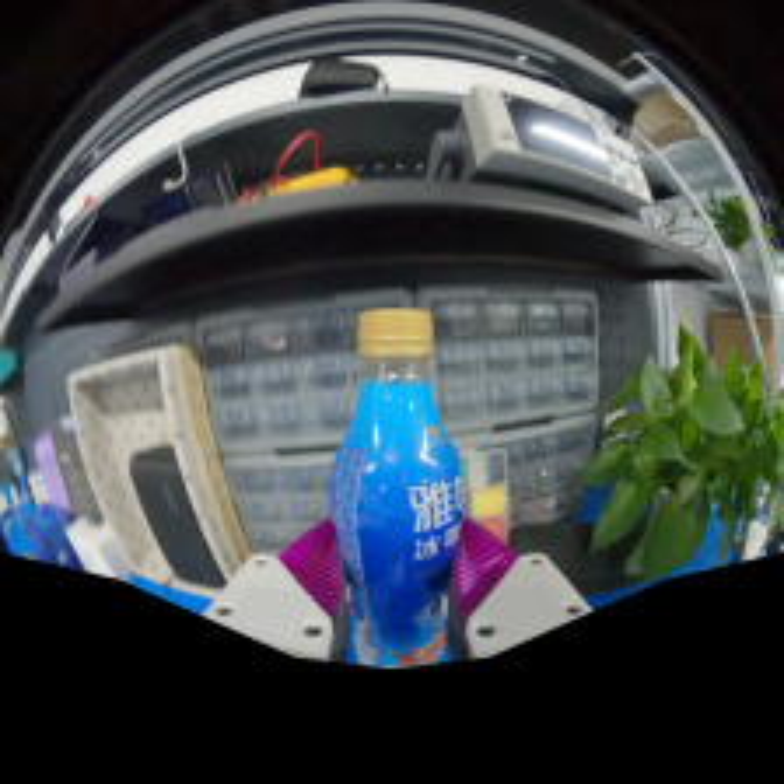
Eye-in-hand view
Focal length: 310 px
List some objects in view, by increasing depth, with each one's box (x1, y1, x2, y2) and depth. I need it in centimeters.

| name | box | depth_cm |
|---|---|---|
| yellow multimeter | [266, 168, 357, 196] | 23.4 |
| black rectangular device | [130, 448, 224, 588] | 26.5 |
| black shelf | [35, 178, 724, 329] | 27.2 |
| clear plastic drawer cabinet | [196, 290, 413, 455] | 35.5 |
| clear plastic drawer cabinet | [416, 287, 598, 434] | 37.6 |
| clear plastic drawer cabinet | [224, 452, 336, 553] | 38.4 |
| clear plastic drawer cabinet | [455, 416, 598, 528] | 41.2 |

